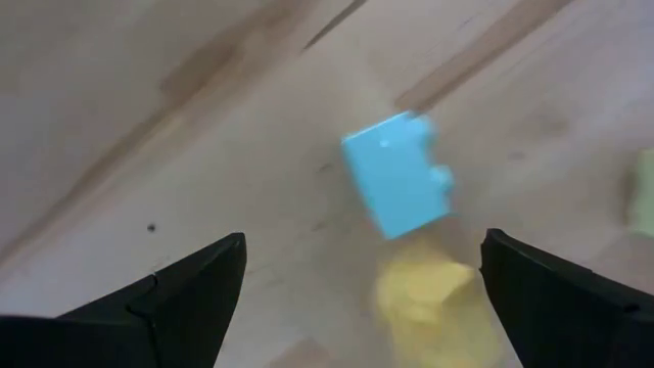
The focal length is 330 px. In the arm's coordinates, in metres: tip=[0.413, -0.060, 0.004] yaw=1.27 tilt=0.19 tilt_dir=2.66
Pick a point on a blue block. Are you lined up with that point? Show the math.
Blue block: pixel (399, 174)
Going straight down, the gripper lands at: (354, 228)
Gap right in the picture ≈ 0.009 m
Gap up in the picture ≈ 0.025 m
Picture right, in the arm's axes = (cos(yaw), sin(yaw)) = (cos(1.27), sin(1.27)) = (0.296, 0.955)
Picture up, in the arm's axes = (-sin(yaw), cos(yaw)) = (-0.955, 0.296)
Move = gap right × picture right + gap up × picture up = 0.009 × (0.296, 0.955) + 0.025 × (-0.955, 0.296) = (-0.021, 0.016) m
Target = tip + move = (0.413, -0.060) + (-0.021, 0.016) = (0.392, -0.044) m
Distance to move = √((-0.021)² + 0.016²) = 0.026 m
Lined up (within 0.02 m)? 0.026 ≥ 0.02, so no
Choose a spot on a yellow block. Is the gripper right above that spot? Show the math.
Yellow block: pixel (421, 292)
Going straight down, the gripper lands at: (354, 228)
Gap right in the picture ≈ 0.027 m
Gap up in the picture ≈ -0.027 m
Picture right, in the arm's axes = (cos(yaw), sin(yaw)) = (cos(1.27), sin(1.27)) = (0.296, 0.955)
Picture up, in the arm's axes = (-sin(yaw), cos(yaw)) = (-0.955, 0.296)
Move = gap right × picture right + gap up × picture up = 0.027 × (0.296, 0.955) + (-0.027) × (-0.955, 0.296) = (0.034, 0.018) m
Target = tip + move = (0.413, -0.060) + (0.034, 0.018) = (0.447, -0.042) m
Distance to move = √(0.034² + 0.018²) = 0.038 m
Lined up (within 0.02 m)? 0.038 ≥ 0.02, so no
